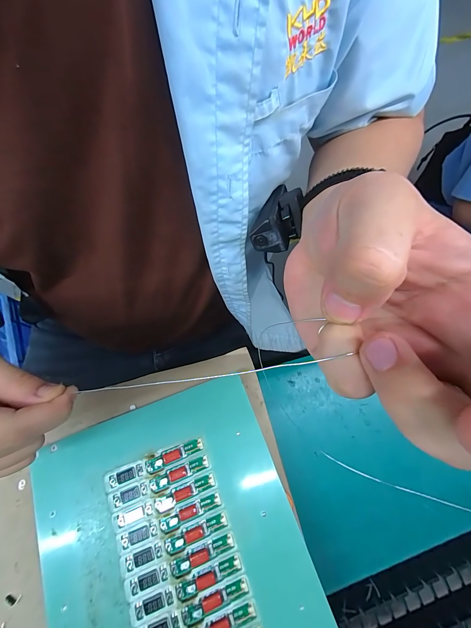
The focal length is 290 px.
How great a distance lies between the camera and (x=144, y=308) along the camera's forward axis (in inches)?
12.44

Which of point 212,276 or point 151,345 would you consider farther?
point 151,345

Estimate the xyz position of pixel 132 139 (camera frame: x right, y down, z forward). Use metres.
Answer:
(-0.063, -0.107, 0.177)

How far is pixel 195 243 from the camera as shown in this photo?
25.7cm

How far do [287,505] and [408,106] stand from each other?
14.47 inches

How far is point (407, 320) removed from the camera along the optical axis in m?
0.120

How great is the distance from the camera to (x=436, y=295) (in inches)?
4.34

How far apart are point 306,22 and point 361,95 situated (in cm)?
9.0

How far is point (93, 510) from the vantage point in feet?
0.866

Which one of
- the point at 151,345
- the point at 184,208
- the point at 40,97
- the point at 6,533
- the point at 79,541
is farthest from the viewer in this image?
the point at 151,345

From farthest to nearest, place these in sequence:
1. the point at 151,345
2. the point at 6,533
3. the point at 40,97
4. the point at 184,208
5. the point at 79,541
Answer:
the point at 151,345, the point at 6,533, the point at 79,541, the point at 184,208, the point at 40,97

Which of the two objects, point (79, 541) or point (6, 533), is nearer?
point (79, 541)

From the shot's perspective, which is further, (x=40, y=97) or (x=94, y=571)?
(x=94, y=571)

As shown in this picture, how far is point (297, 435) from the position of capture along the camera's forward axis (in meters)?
0.310

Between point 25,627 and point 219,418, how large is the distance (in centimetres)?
25.7

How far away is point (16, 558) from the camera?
0.279 meters

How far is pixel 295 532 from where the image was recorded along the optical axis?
25.5 cm

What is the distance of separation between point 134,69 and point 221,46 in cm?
4.7

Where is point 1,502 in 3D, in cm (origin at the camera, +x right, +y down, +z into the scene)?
(-23.5, 18.9, 29.0)

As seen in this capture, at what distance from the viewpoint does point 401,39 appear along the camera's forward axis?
0.691 feet

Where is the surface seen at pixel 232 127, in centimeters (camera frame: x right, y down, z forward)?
(-0.2, -11.9, 18.4)

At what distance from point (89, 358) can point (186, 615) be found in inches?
13.83

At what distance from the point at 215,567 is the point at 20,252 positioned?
31.1 centimetres
